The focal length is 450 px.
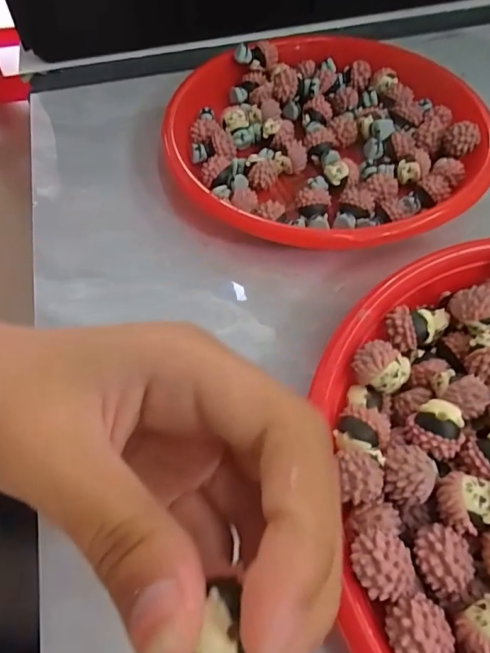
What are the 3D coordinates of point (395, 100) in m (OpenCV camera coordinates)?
(0.099, -0.150, 0.302)

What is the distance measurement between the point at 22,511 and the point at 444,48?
50.0cm

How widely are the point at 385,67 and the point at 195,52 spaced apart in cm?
15.5

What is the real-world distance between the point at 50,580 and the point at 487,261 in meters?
0.236

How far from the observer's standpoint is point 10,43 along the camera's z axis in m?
1.857

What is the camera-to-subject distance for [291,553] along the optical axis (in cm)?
8.1

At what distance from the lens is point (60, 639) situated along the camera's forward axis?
0.157 m

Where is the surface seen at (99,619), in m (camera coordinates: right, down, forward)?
(-0.053, 0.106, 0.160)

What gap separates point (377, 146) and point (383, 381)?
169mm

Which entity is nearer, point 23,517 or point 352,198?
point 352,198

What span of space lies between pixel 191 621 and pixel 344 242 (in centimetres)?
19.4

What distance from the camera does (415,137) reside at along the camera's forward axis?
0.923ft

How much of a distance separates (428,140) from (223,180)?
0.420 feet

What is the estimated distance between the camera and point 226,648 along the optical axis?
85 mm

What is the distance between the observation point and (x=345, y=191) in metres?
0.258

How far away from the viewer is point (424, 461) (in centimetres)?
15.9

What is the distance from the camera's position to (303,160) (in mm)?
278

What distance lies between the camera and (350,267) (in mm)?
254

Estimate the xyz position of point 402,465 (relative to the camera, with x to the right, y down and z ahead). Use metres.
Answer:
(0.056, 0.049, 0.161)

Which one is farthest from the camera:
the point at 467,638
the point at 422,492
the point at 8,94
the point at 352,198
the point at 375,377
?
the point at 8,94

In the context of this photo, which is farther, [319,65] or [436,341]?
[319,65]

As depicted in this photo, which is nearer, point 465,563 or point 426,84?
point 465,563

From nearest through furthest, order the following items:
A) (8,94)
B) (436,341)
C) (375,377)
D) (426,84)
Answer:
(375,377) < (436,341) < (426,84) < (8,94)
